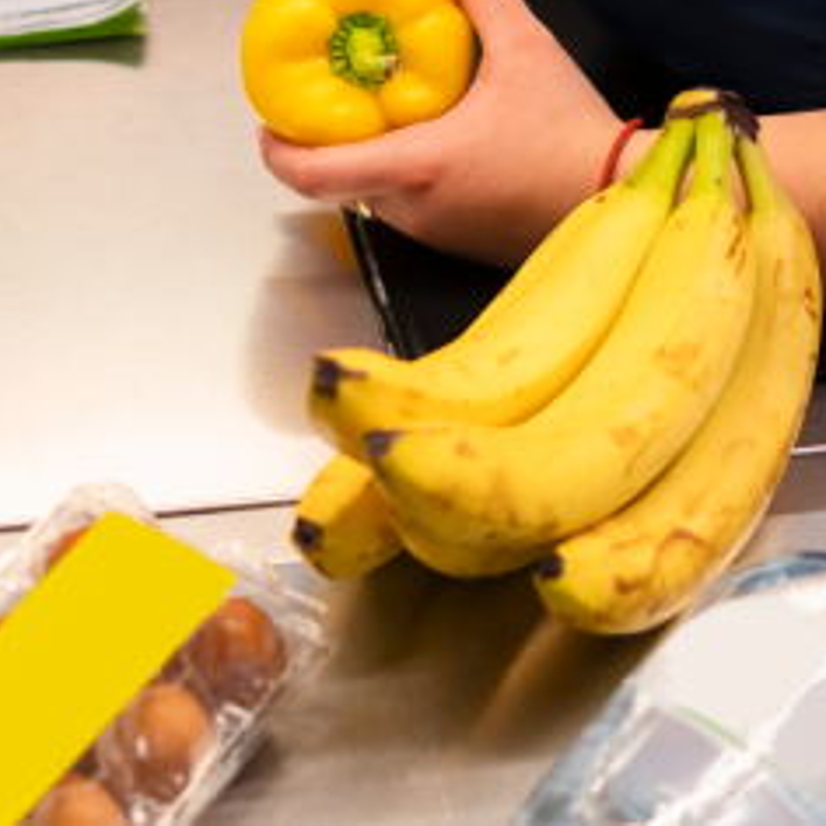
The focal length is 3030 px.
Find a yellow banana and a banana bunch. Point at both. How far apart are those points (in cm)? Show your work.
Yellow banana: at (715, 456), depth ≈ 99.1 cm
Banana bunch: at (589, 397), depth ≈ 96.8 cm
Gap in the image plane ≈ 5.0 cm
Depth gap = 99.1 − 96.8 = 2.3 cm
Straight-line distance = √(gap in the image plane² + depth gap²) = √(5.0² + 2.3²) = 5.5 cm
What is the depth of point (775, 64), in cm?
117.1
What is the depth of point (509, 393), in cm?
97.2
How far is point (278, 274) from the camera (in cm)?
114.8
